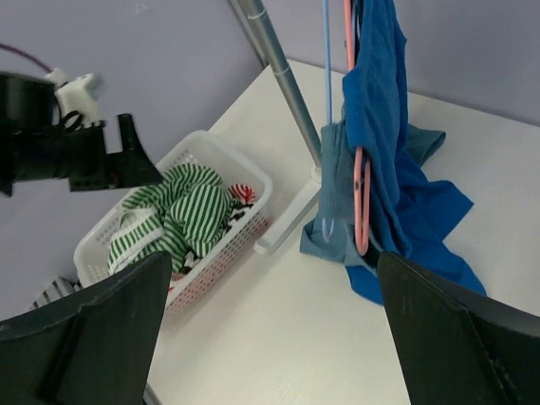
Prompt: Let me know how far beyond the spot at column 114, row 341 the spot at column 158, row 222 sits along the viewing direction. In m, please. Answer in JSON.
Response: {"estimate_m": 0.478}

Prompt: How far away does the spot at column 389, row 341 sit from the point where this was shot (m)? Answer in JSON.
Response: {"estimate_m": 0.496}

Prompt: Which is farther out, the spot at column 155, row 318 or the spot at column 409, row 173? Answer in JSON.
Response: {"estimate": "spot at column 409, row 173"}

Prompt: The spot at column 255, row 170 and the spot at column 155, row 318: distance (m)? Answer in JSON.
Response: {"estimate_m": 0.498}

Prompt: How far is the spot at column 114, row 341 to the spot at column 389, row 341 (m)? Answer in JSON.
Response: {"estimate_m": 0.472}

Prompt: Figure out whether the spot at column 255, row 170 or the spot at column 362, row 126 is nearer the camera. Answer in JSON.
Response: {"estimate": "spot at column 362, row 126"}

